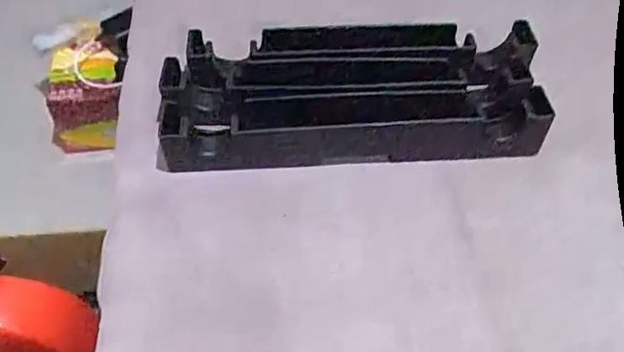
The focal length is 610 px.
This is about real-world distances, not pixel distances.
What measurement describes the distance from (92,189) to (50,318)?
0.853 meters

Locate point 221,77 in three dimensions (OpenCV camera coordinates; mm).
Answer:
(-49, -54, 331)

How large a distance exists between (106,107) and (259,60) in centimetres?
69.7

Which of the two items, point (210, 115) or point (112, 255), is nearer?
point (112, 255)

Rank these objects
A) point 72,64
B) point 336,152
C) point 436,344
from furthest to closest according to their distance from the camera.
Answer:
1. point 72,64
2. point 336,152
3. point 436,344

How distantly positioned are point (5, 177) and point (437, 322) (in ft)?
3.443

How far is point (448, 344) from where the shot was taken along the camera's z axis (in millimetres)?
251

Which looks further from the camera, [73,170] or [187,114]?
[73,170]

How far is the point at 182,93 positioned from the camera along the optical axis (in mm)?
327

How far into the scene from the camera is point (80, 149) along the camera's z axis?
3.430 ft

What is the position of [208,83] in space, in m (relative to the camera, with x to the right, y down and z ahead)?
(-0.056, -0.050, 0.331)

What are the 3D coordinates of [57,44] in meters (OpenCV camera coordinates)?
(-0.431, -0.223, 1.033)

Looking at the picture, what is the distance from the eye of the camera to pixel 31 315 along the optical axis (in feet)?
0.988

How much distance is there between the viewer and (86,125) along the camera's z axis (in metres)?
1.000

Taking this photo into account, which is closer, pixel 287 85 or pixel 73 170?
pixel 287 85

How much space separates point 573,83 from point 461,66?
7.38 inches

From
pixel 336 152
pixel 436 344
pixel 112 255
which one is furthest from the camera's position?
pixel 336 152

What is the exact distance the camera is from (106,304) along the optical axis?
26.5 centimetres

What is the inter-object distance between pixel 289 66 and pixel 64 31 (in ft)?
2.629

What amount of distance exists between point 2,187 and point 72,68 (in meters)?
0.281

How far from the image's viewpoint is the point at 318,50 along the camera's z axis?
1.096 feet

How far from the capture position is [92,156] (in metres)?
1.053

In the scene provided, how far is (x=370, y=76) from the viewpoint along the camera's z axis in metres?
0.328
